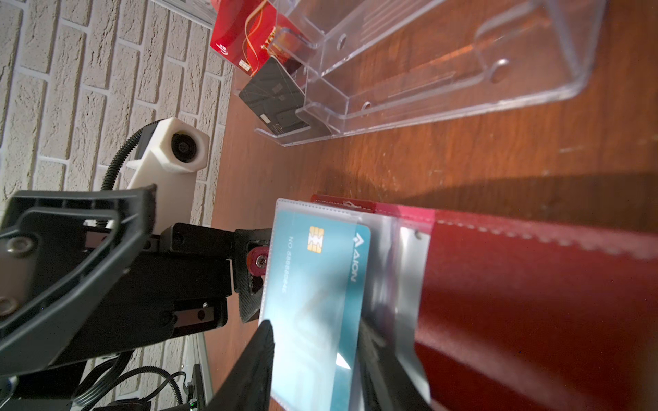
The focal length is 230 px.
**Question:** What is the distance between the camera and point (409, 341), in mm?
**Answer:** Roughly 86 millimetres.

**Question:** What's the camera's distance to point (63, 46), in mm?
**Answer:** 484 millimetres, roughly.

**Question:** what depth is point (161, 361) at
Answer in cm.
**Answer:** It's about 59.7 centimetres away.

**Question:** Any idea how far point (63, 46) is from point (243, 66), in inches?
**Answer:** roughly 23.3 inches

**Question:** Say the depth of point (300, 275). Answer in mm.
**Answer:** Its depth is about 108 millimetres.

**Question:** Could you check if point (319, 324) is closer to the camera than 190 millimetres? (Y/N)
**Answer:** Y.

